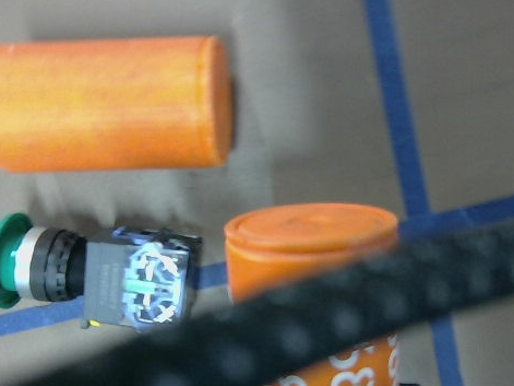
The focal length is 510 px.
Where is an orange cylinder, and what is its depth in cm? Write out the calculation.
Pixel: (119, 103)
Endpoints: (98, 41), (102, 169)
Size in pixels = √((102 − 98)² + (169 − 41)²) = 128 px
Physical size ≈ 4.2 cm
Distance from the camera = focal length × physical size ÷ size in pixels = 510 × 4.2 ÷ 128 = 16.7 cm
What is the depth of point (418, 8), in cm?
19.2
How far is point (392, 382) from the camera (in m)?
0.131
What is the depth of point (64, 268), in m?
0.192
